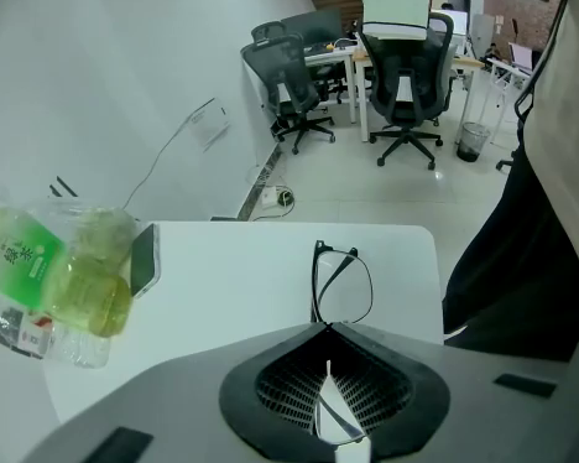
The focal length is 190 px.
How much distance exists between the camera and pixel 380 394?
2.27 inches

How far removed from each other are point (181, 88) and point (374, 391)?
1.264 meters

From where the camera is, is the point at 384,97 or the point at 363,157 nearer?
the point at 384,97

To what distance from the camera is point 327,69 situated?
52.33 inches

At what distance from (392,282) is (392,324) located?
0.134 ft

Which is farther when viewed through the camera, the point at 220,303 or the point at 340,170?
the point at 340,170

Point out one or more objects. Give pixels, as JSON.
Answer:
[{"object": "glasses", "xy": [347, 287]}]

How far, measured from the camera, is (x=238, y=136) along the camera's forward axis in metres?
1.258

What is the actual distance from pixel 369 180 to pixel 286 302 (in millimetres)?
1302

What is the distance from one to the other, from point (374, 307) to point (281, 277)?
4.06 inches

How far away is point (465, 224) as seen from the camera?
816 millimetres

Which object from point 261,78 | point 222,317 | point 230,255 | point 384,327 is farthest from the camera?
point 261,78

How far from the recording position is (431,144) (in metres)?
1.253

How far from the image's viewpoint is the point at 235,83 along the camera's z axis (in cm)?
115.2

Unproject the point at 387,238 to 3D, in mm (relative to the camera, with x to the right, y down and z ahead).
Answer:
(108, 8, 187)

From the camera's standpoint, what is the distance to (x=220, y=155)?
1.149 metres

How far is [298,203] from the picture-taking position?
1.355 m

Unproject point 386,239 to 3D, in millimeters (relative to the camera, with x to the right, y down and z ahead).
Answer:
(106, 9, 186)
